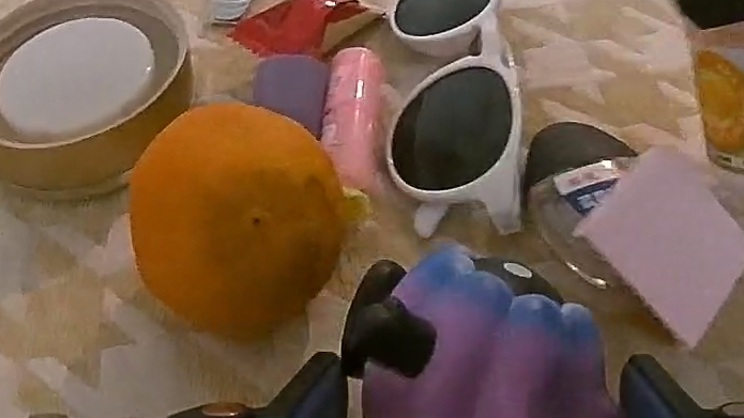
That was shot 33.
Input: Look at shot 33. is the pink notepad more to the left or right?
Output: Right.
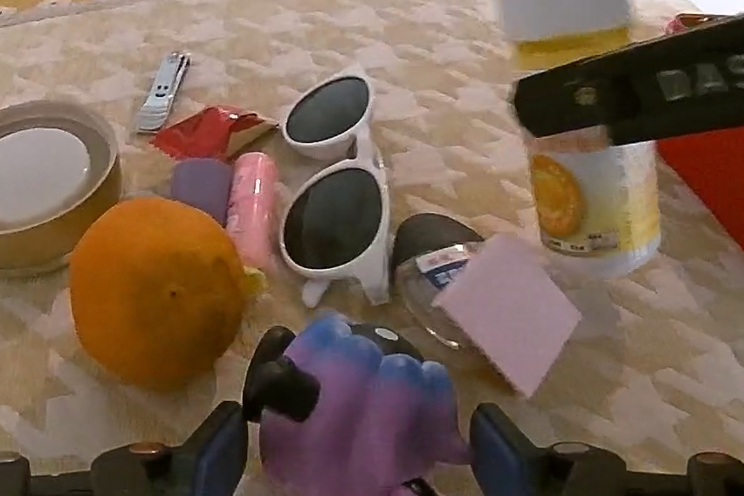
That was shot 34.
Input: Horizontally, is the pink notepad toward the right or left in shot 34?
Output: Right.
